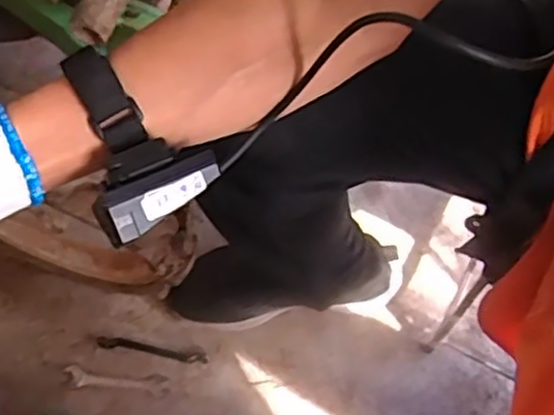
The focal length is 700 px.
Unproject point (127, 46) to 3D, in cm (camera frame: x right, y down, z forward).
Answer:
(-8.4, -9.1, 39.8)

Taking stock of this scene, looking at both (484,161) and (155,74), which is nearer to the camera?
(155,74)

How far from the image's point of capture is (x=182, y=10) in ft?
1.333

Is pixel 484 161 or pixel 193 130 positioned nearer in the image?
pixel 193 130

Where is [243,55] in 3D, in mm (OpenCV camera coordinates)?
(-19, -87, 400)

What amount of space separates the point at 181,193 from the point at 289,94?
0.088 m

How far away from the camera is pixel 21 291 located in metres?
0.912

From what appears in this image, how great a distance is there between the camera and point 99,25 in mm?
385

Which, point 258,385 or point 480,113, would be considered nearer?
point 480,113

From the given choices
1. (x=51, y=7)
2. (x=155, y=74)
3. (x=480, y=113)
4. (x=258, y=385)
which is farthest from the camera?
(x=258, y=385)

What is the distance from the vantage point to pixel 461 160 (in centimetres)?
52.9

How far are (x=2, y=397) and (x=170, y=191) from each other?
1.907 feet

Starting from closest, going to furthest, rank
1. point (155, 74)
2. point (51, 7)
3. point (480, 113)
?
1. point (155, 74)
2. point (480, 113)
3. point (51, 7)

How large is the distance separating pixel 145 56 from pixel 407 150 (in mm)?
224

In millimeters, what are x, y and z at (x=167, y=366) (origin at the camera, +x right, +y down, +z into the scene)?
(-134, 196, 865)

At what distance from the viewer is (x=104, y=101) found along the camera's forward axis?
390 millimetres

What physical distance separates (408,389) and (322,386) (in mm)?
105

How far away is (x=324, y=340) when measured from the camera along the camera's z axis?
87.8 cm

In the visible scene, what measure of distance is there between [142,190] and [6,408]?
0.578 metres

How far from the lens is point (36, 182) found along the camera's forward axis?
15.20 inches

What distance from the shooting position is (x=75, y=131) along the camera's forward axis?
0.388m

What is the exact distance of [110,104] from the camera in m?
0.391

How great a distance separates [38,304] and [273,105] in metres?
0.602
